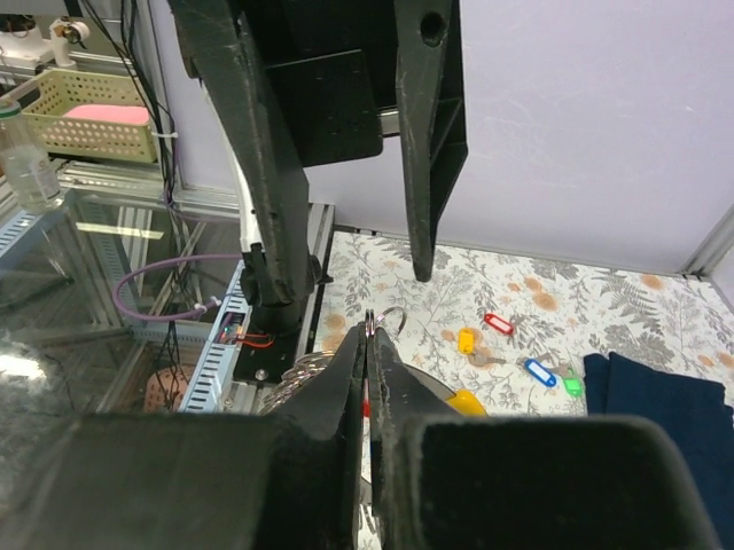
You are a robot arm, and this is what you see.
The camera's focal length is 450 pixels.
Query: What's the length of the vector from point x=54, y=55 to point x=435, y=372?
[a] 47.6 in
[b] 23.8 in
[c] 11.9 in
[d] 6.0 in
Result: [a] 47.6 in
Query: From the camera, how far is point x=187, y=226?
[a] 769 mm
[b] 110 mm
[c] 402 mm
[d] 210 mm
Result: [a] 769 mm
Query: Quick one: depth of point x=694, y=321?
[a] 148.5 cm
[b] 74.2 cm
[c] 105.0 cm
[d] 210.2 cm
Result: [b] 74.2 cm
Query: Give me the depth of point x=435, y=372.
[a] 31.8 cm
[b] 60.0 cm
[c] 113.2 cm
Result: [b] 60.0 cm
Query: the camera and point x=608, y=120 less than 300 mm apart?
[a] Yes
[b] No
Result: [b] No
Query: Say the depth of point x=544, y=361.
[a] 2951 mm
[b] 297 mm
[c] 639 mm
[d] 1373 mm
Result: [c] 639 mm
